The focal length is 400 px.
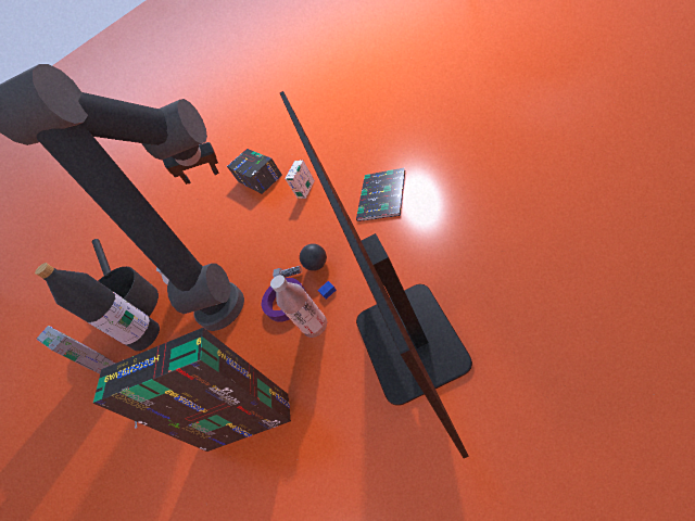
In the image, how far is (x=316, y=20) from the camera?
2104 mm

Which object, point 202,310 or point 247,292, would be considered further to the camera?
point 247,292

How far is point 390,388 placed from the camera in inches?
29.07

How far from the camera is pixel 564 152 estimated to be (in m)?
0.945

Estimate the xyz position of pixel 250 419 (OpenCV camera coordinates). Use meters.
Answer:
(-0.178, 0.292, 0.740)

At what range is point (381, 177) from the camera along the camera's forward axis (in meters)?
1.114

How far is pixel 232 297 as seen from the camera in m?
0.999

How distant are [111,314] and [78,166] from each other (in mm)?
387

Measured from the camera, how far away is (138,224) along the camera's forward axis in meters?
0.803

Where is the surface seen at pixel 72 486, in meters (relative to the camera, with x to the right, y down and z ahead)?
(-0.594, 0.489, 0.872)

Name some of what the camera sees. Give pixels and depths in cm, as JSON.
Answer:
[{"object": "box", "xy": [300, 179], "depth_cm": 116.8}, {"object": "bottle", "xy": [100, 306], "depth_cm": 93.1}, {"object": "monitor", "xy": [373, 330], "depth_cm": 82.6}]

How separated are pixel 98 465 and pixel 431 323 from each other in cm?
78.4

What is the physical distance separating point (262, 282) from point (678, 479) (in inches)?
34.04

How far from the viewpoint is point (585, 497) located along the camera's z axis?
554 mm

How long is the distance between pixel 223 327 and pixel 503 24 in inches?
53.41

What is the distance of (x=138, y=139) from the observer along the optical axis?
31.79 inches

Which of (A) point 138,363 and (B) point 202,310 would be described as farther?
(B) point 202,310

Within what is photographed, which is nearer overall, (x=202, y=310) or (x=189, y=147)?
(x=189, y=147)
